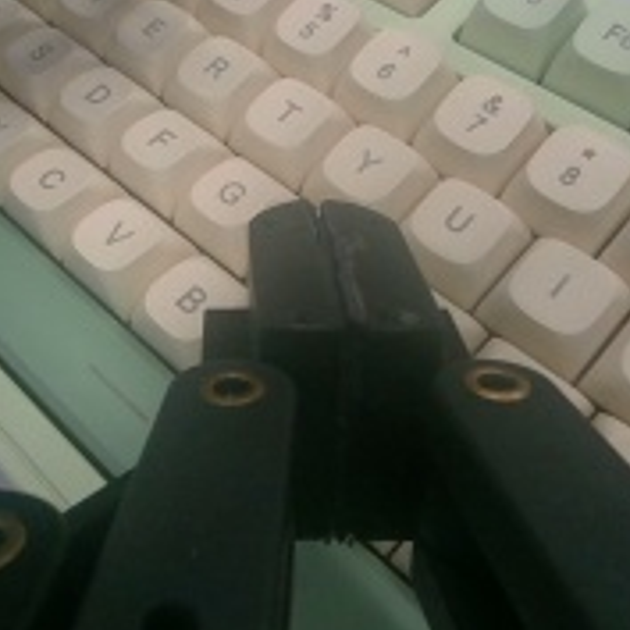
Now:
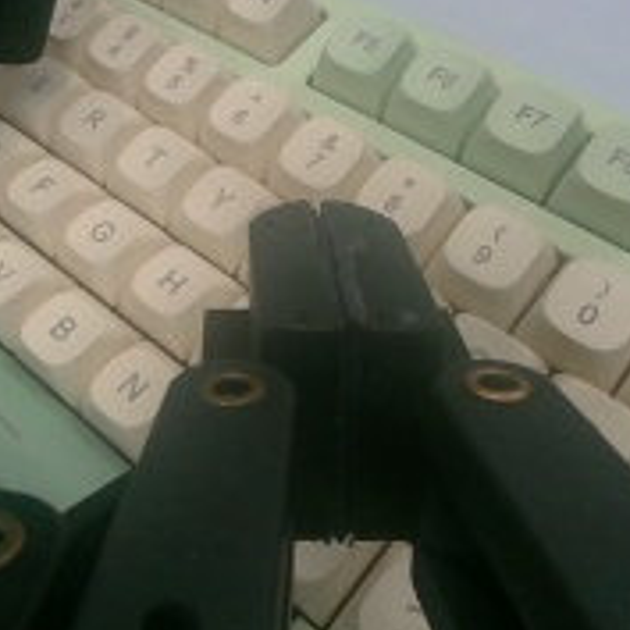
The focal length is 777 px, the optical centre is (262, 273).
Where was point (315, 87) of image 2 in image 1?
[463, 43]
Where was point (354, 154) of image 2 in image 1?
[522, 119]
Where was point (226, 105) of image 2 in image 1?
[369, 58]
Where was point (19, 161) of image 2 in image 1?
[133, 112]
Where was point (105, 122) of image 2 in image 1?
[228, 72]
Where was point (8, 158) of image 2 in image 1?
[120, 107]
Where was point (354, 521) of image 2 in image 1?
on the gripper
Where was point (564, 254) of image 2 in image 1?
out of view
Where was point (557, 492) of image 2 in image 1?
on the gripper
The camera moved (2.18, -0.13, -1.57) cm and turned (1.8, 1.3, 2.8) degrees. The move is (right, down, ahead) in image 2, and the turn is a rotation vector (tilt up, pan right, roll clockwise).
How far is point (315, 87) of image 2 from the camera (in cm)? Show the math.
In image 1: (463, 43)
Lens distortion: small
Corrected for the turn = (463, 43) rotated by (-1.8, -1.3, -2.8) degrees = (432, 62)
Shift in x = 432 - 315 = 117 px
Pixels from centre = 432 - 262 = 170 px
Depth = (focal length * move right - pixels from centre * move ahead) / shift = (777 * 2.18 - 170 * (-1.57)) / 117 = (1693.86 - (-266.9)) / 117 = 1960.76 / 117 = 16.8 cm
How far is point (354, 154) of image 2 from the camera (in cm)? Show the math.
In image 1: (522, 119)
Lens distortion: small
Corrected for the turn = (522, 119) rotated by (-1.8, -1.3, -2.8) degrees = (494, 133)
Shift in x = 494 - 354 = 140 px
Pixels from centre = 494 - 262 = 232 px
Depth = (focal length * move right - pixels from centre * move ahead) / shift = (777 * 2.18 - 232 * (-1.57)) / 140 = (1693.86 - (-364.24)) / 140 = 2058.1 / 140 = 14.7 cm
